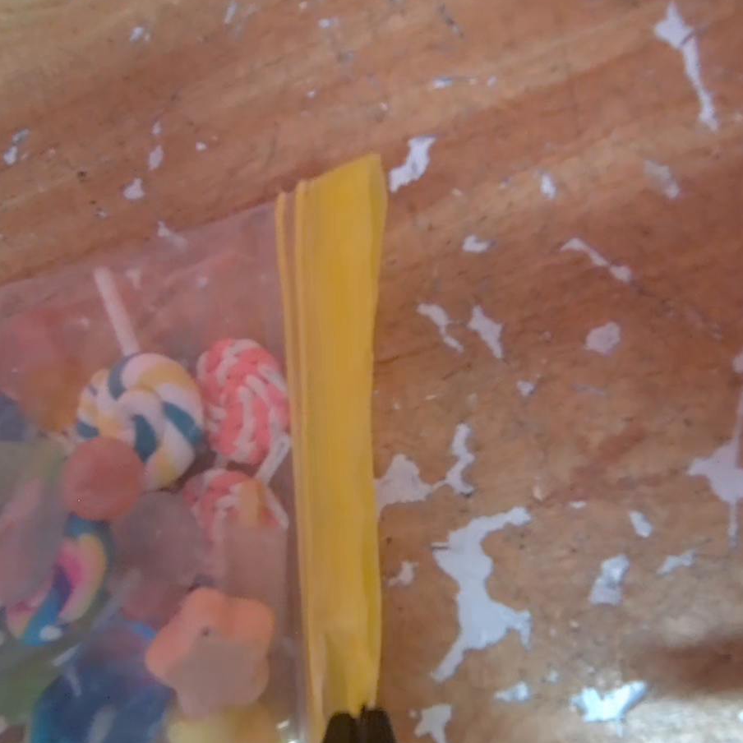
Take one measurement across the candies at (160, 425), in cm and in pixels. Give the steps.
Real size: about 2.8 cm
Edges: (94, 374), (198, 454)
Size in pixels = sqrt((198 - 94)^2 + (454 - 374)^2) = 131 px
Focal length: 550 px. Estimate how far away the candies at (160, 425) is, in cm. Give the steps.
Distance from the camera = focal length * real size / size in pixels = 550 * 2.8 / 131 = 11.8 cm
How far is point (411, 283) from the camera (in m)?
0.11
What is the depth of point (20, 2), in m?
0.13
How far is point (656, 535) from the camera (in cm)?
10.6
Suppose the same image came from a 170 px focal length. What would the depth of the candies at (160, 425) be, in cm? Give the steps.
Distance from the camera = focal length * real size / size in pixels = 170 * 2.8 / 131 = 3.6 cm
